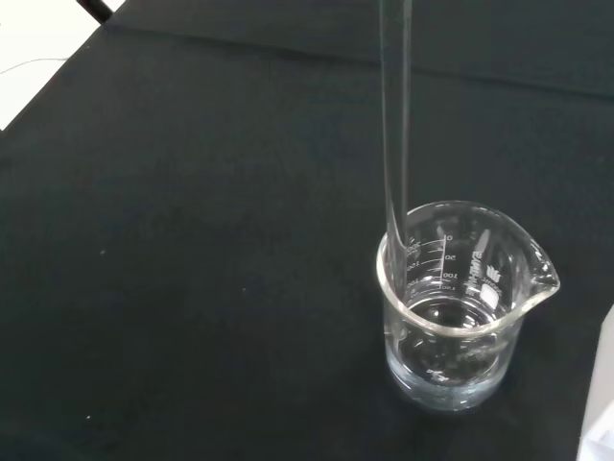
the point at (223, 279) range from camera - 373 mm.
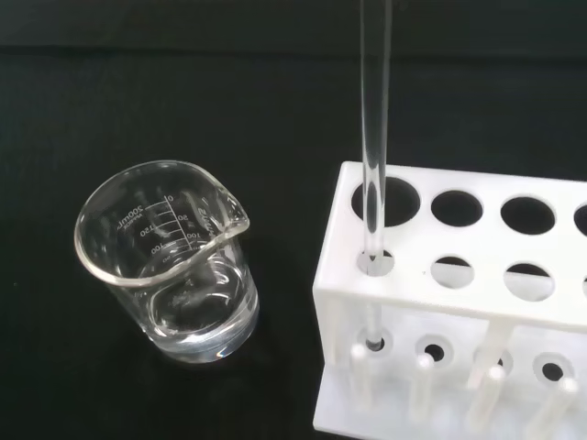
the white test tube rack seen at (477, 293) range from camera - 216 mm.
